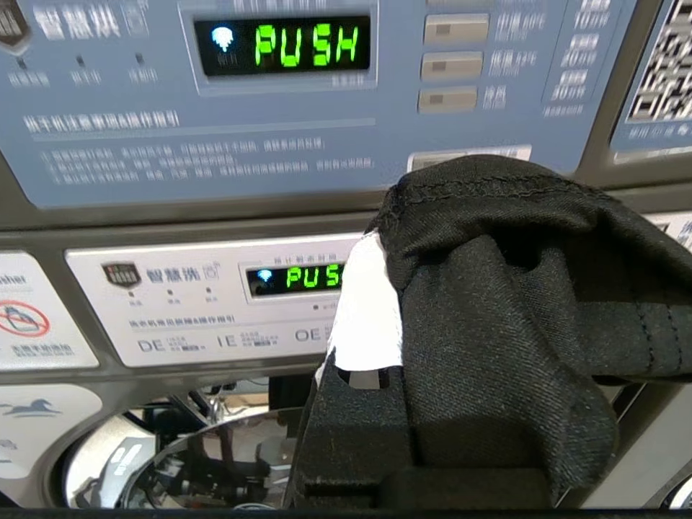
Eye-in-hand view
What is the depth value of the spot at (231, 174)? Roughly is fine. I'd estimate 23 cm.
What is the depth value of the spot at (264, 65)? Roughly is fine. I'd estimate 20 cm.
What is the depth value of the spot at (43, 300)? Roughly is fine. I'd estimate 28 cm.
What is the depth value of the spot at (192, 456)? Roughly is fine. I'd estimate 45 cm.
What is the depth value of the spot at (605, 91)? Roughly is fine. I'd estimate 23 cm.
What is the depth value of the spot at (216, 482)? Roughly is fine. I'd estimate 49 cm.
